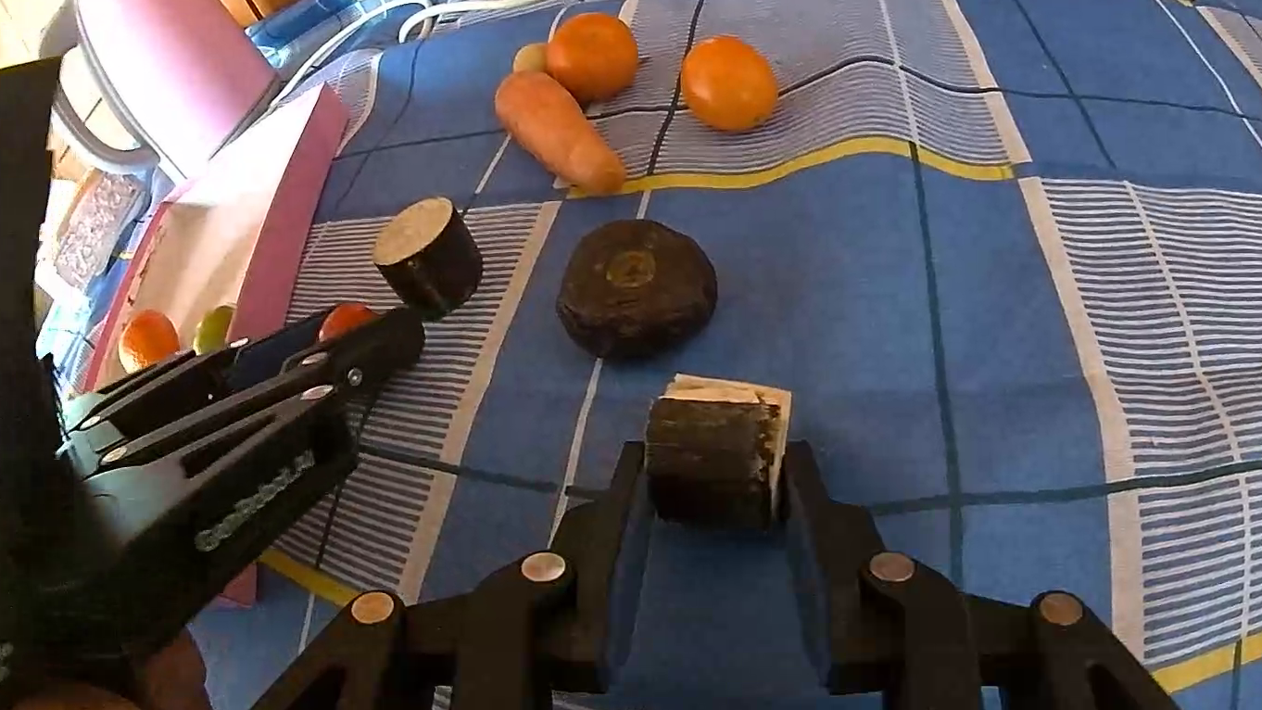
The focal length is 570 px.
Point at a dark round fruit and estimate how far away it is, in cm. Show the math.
Position in the image: (637, 292)
Edge pixels: (561, 289), (716, 289)
Apparent size = 716 - 561 = 155 px
Real size ≈ 4.2 cm
Distance from the camera = focal length * real size / apparent size = 570 * 4.2 / 155 = 15.4 cm
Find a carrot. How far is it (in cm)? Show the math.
Position in the image: (539, 112)
Edge pixels: (536, 158), (582, 112)
Apparent size = sqrt((582 - 536)^2 + (158 - 112)^2) = 65 px
Real size ≈ 2.4 cm
Distance from the camera = focal length * real size / apparent size = 570 * 2.4 / 65 = 21.0 cm
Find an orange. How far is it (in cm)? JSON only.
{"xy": [729, 87], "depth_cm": 18.8}
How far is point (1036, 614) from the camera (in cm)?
6.3
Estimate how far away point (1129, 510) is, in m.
0.095
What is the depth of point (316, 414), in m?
0.093
